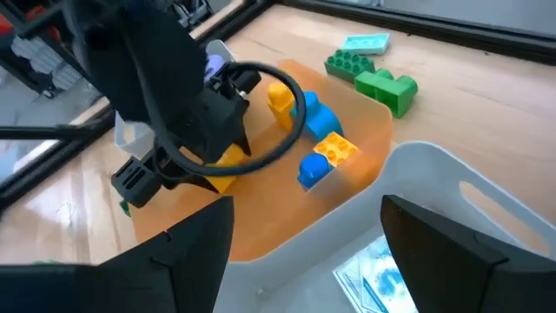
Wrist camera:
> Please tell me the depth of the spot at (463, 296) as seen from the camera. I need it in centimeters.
6.4 cm, roughly.
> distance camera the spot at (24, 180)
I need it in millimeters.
That's 564 mm.
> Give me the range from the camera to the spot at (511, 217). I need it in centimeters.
Depth: 21.2 cm.
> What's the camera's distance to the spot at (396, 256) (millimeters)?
93 mm.
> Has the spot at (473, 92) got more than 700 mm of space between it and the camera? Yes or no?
no
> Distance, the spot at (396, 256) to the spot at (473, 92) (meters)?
Just about 0.281 m.
